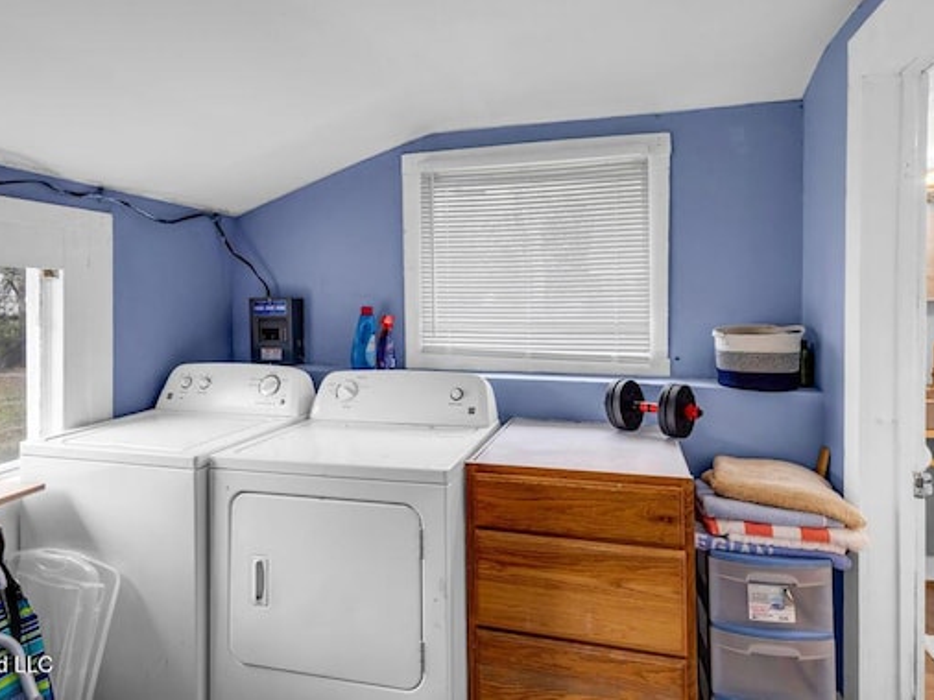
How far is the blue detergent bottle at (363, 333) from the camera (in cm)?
253.7
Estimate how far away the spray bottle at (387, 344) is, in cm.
254.3
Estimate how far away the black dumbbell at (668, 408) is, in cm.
198.9
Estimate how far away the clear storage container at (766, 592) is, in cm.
165.2
